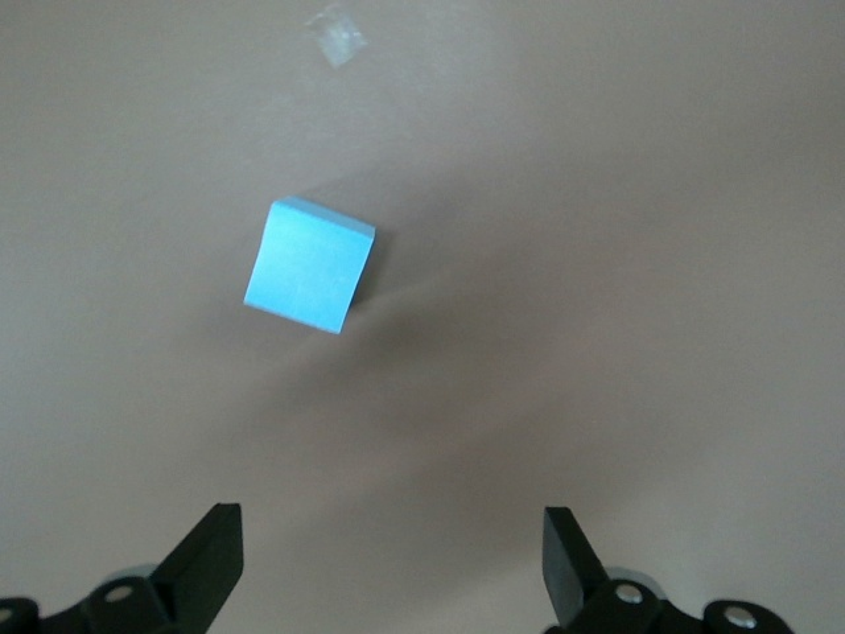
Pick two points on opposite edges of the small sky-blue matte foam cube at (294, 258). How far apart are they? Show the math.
Physical span ~ 5.7 cm
Endpoints: (260, 247), (358, 279)
Apparent span = sqrt((358 - 260)**2 + (279 - 247)**2) = 103 px
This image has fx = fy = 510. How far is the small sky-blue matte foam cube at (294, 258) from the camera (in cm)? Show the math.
Distance from the camera = focal length * physical span / apparent span = 510 * 5.7 / 103 = 28.2 cm
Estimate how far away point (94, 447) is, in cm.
37.3
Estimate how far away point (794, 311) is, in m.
0.398
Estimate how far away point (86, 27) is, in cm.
29.7
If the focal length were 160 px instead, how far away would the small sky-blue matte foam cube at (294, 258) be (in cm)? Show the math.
Distance from the camera = focal length * physical span / apparent span = 160 * 5.7 / 103 = 8.9 cm
